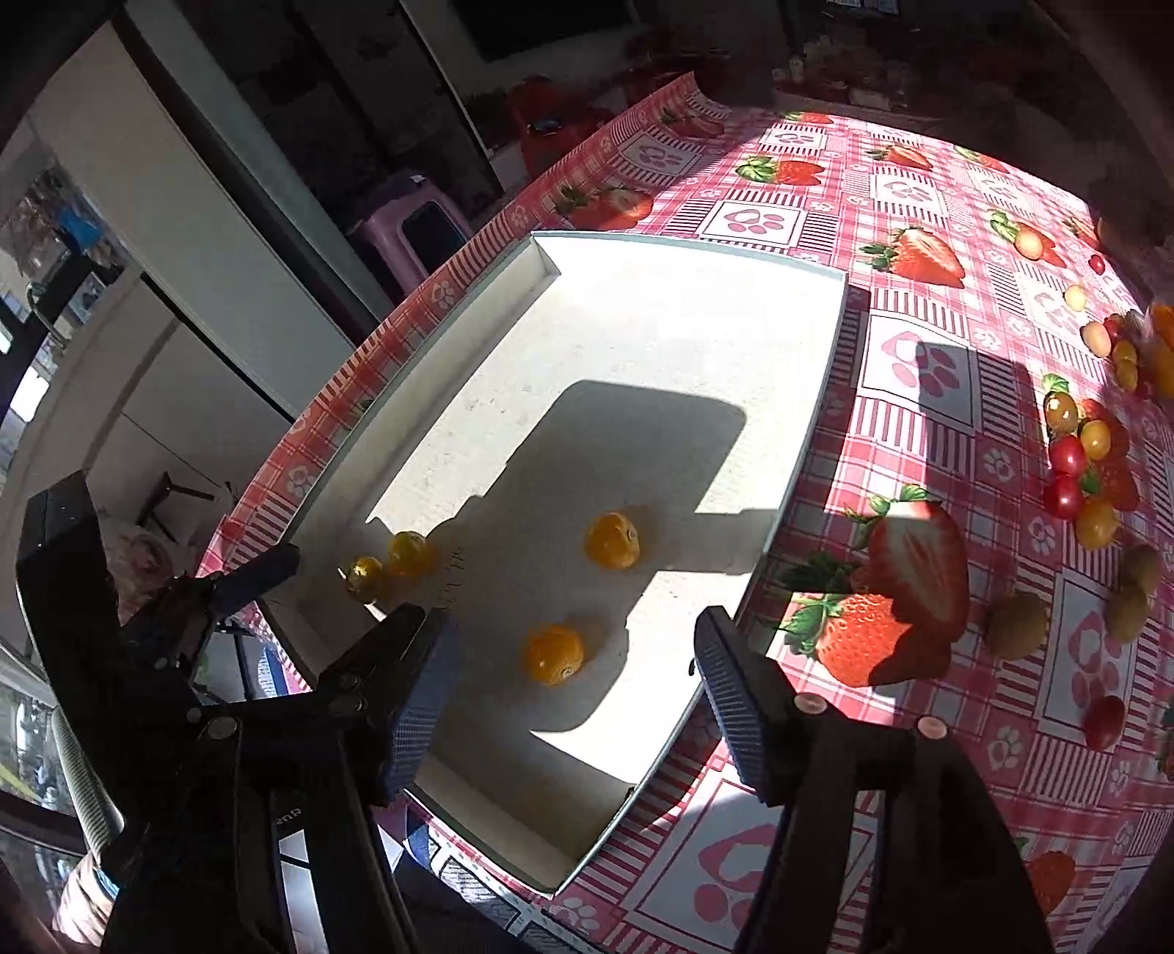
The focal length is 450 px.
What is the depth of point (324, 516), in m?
0.219
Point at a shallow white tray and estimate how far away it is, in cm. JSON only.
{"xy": [650, 379], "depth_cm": 21.6}
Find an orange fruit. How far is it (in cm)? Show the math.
Location: (552, 660)
Edges: (540, 630), (567, 679)
Size in the image = sqrt((567 - 540)^2 + (679 - 630)^2) = 56 px
Actual size ≈ 2.0 cm
Distance from the camera = focal length * actual size / size in the image = 450 * 2.0 / 56 = 16.1 cm
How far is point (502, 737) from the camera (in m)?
0.154
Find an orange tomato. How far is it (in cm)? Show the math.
Location: (409, 555)
Edges: (409, 577), (412, 531)
Size in the image = sqrt((412 - 409)^2 + (577 - 531)^2) = 46 px
Actual size ≈ 2.0 cm
Distance from the camera = focal length * actual size / size in the image = 450 * 2.0 / 46 = 19.6 cm
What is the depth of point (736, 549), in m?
0.163
